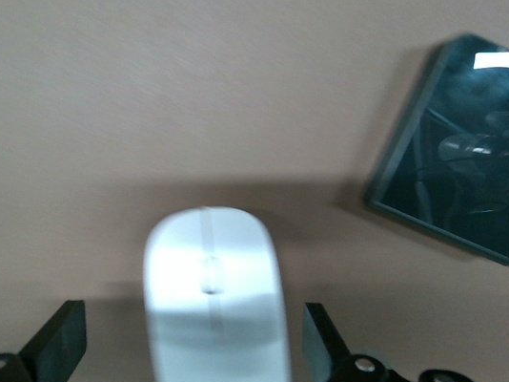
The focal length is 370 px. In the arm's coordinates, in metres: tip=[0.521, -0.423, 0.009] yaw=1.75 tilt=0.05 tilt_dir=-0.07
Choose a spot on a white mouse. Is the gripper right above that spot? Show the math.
White mouse: pixel (212, 282)
Where the gripper would land: (195, 311)
Gap right in the picture ≈ 0.008 m
Gap up in the picture ≈ 0.014 m
Picture right, in the arm's axes = (cos(yaw), sin(yaw)) = (cos(1.75), sin(1.75)) = (-0.178, 0.984)
Picture up, in the arm's axes = (-sin(yaw), cos(yaw)) = (-0.984, -0.178)
Move = gap right · picture right + gap up · picture up = 0.008 · (-0.178, 0.984) + 0.014 · (-0.984, -0.178) = (-0.015, 0.005) m
Target = tip + move = (0.521, -0.423) + (-0.015, 0.005) = (0.506, -0.418) m
Distance to move = √((-0.015)² + 0.005²) = 0.016 m
Lined up (within 0.02 m)? 0.016 < 0.02, so yes
